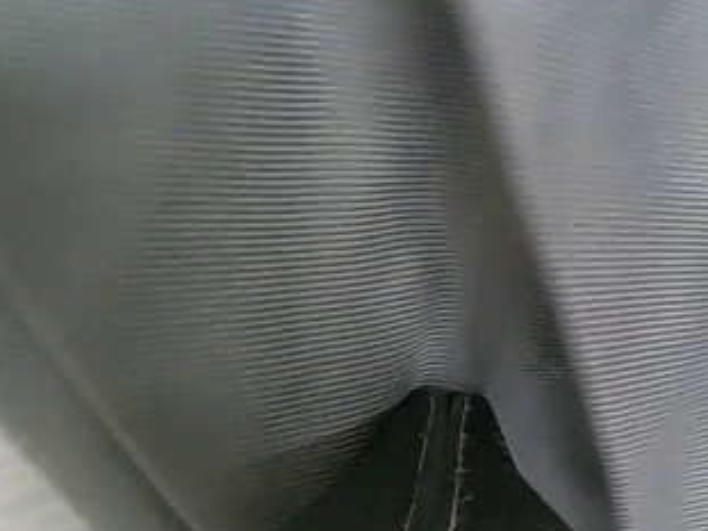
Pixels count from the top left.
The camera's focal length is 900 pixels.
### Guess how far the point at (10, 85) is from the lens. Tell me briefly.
Approximately 13.0 centimetres.

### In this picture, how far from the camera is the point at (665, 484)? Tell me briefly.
Looks like 16.7 centimetres.

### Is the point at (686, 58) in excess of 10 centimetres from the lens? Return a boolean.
true

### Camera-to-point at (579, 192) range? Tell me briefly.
About 15.2 centimetres from the camera.

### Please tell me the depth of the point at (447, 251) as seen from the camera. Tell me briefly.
Roughly 15.3 centimetres from the viewpoint.

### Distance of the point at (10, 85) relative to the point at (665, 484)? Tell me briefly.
~13.2 centimetres

